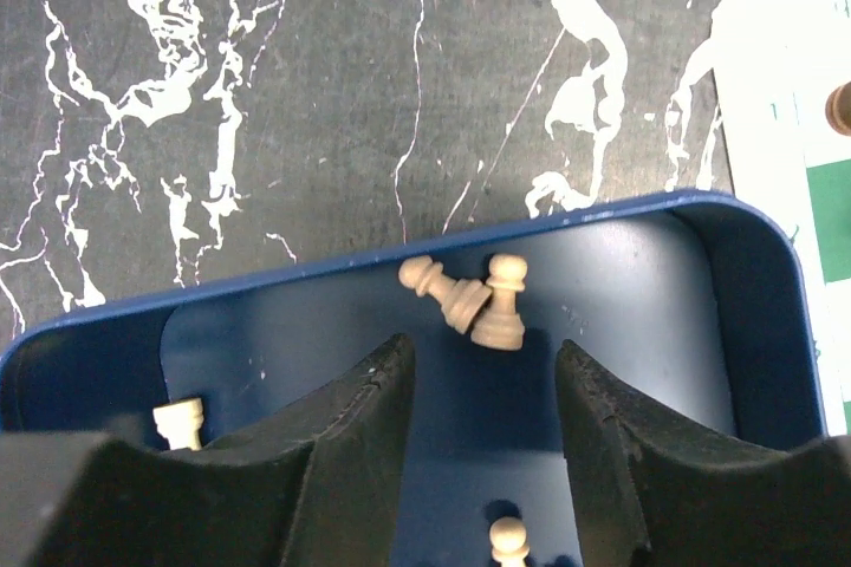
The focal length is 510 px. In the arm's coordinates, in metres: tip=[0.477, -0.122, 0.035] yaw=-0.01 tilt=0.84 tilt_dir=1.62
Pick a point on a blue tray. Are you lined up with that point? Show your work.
Blue tray: at (664, 284)
Spot straight below the gripper: (483, 347)
Gap right in the picture ≈ 0.056 m
Gap up in the picture ≈ 0.020 m
Picture right, in the arm's axes = (cos(yaw), sin(yaw)) = (cos(-0.01), sin(-0.01)) = (1.000, -0.010)
Picture up, in the arm's axes = (-sin(yaw), cos(yaw)) = (0.010, 1.000)
Move = gap right · picture right + gap up · picture up = 0.056 · (1.000, -0.010) + 0.020 · (0.010, 1.000) = (0.056, 0.019) m
Target = tip + move = (0.477, -0.122) + (0.056, 0.019) = (0.533, -0.103) m
Distance to move = √(0.056² + 0.019²) = 0.059 m
Lined up (within 0.02 m)? 0.059 ≥ 0.02, so no
